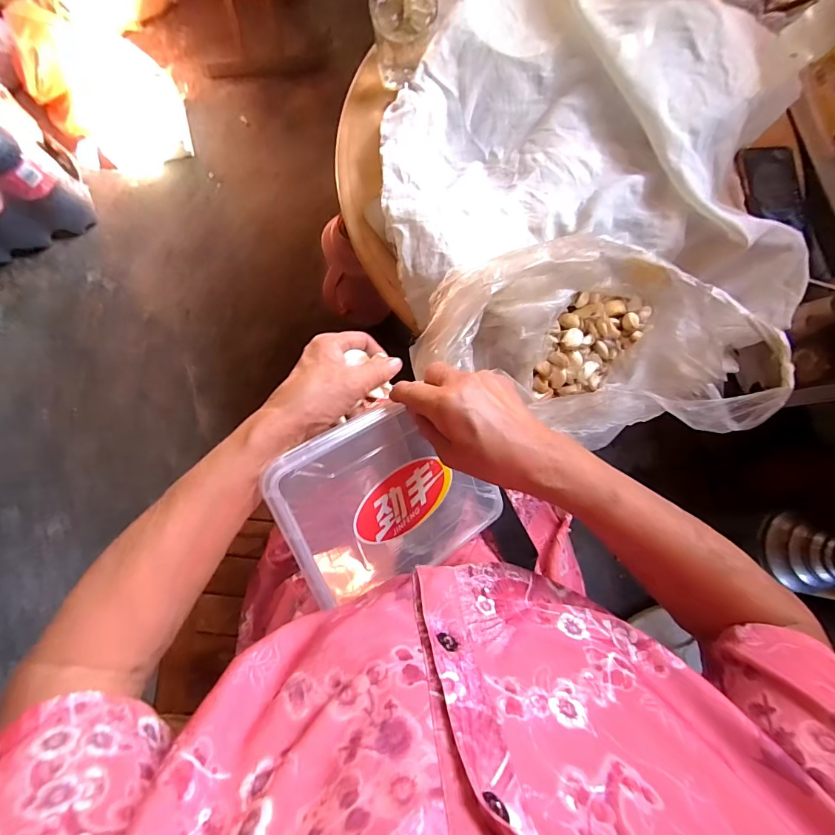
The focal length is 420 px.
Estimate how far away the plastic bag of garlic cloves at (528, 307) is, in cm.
43.7
